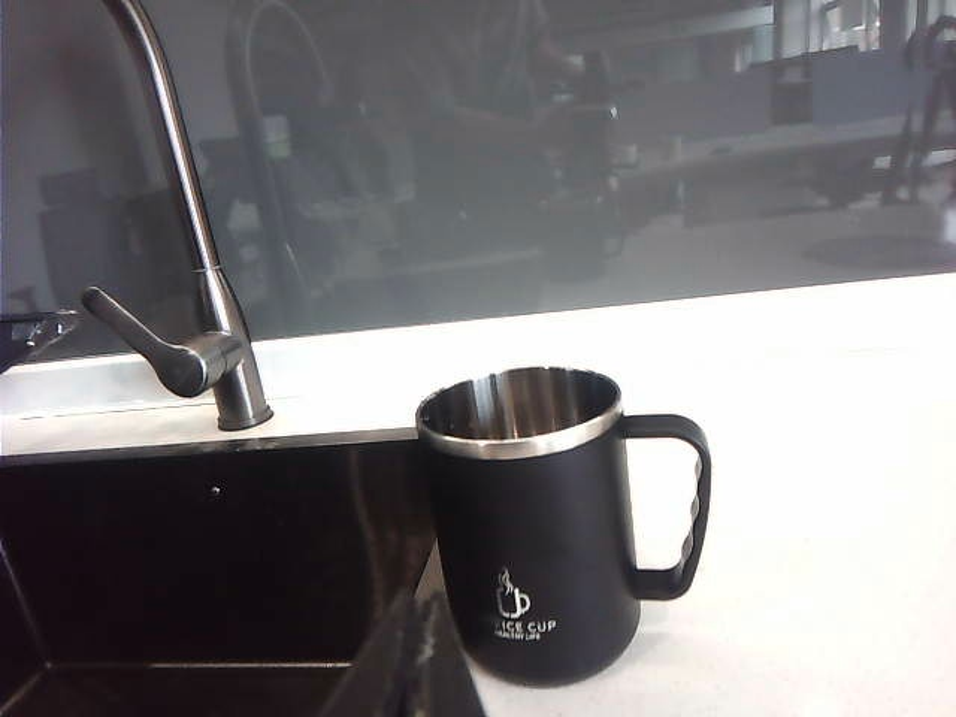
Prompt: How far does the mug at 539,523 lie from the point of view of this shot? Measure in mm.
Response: 246 millimetres

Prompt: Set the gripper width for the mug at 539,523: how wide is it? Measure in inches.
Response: 4.3 inches

